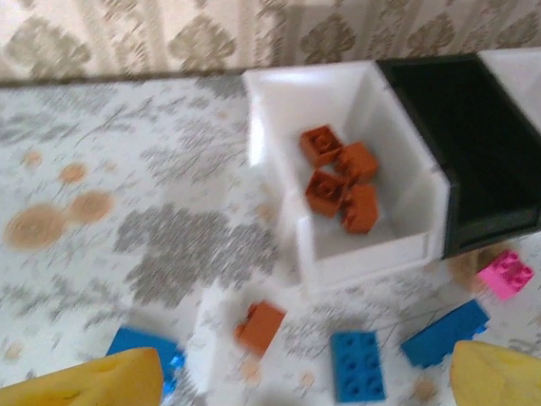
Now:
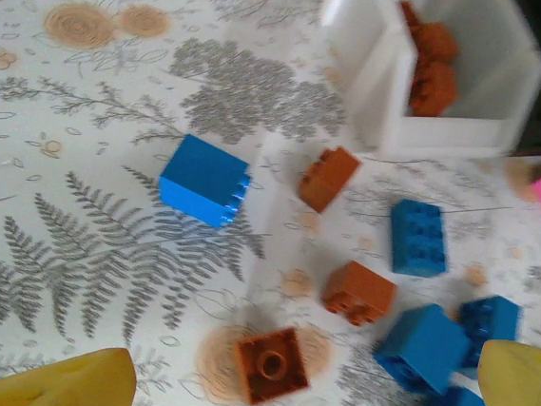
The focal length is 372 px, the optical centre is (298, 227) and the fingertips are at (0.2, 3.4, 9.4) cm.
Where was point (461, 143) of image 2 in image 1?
[385, 265]
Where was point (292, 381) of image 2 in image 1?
out of view
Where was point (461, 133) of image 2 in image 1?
[383, 257]
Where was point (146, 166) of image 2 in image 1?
[96, 350]
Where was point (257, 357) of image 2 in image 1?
out of view
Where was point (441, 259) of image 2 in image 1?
[378, 389]
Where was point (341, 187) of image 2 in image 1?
[275, 334]
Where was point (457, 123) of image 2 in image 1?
[376, 249]
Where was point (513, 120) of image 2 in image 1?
[433, 231]
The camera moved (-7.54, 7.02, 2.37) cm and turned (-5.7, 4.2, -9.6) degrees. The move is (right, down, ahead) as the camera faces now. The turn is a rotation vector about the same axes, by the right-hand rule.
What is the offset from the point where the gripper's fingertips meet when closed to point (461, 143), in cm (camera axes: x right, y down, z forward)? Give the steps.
Same point in image 1: (385, 265)
Lens distortion: small
With the camera's turn undone = (385, 265) rotated by (5.7, -4.2, 9.6) degrees = (352, 239)
Disparity in x = 352 - 461 = -109 px
Pixels from centre = 352 - 298 = 54 px
Depth = (focal length * move right - pixels from centre * move ahead) / disparity = (372 * (-7.54) - 54 * 2.37) / (-109) = (-2804.88 - 127.98) / (-109) = -2932.86 / (-109) = 26.9 cm
Right of the camera ~ 11.9 cm
Down from the camera ~ -6.2 cm
From the fingertips = (right, down, depth) - fingertips = (11.9, -6.2, 26.9) - (0.2, 3.4, 9.4) = (11.7, -9.6, 17.5) cm
Would closing now pinch that exact spot? no
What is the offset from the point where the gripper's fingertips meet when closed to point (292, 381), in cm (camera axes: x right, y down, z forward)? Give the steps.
Same point in image 1: out of view, so can't triangulate
Depth by eye ~ 18.7 cm
Right of the camera = (x - centre x) * depth / focal length = (292 - 298) * 18.7 / 372 = -0.3 cm
Down from the camera = (y - centre y) * depth / focal length = (381 - 227) * 18.7 / 372 = 7.7 cm
From the fingertips = (right, down, depth) - fingertips = (-0.3, 7.7, 18.7) - (0.2, 3.4, 9.4) = (-0.5, 4.3, 9.3) cm
Would closing now pinch that exact spot? no
